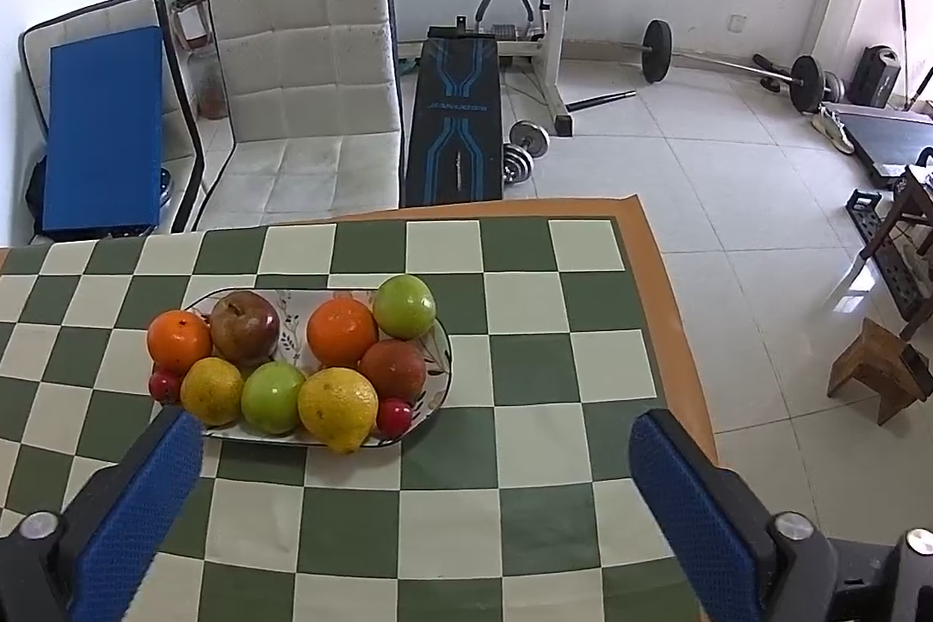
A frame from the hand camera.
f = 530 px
Turning the picture a quarter turn counterclockwise, is the reddish fruit at <396, 366> then above or below the dark red apple at <243, 320>?
above
Should a centred tool travel towards or away from the left side of the frame to grab the dark red apple at <243, 320>?
towards
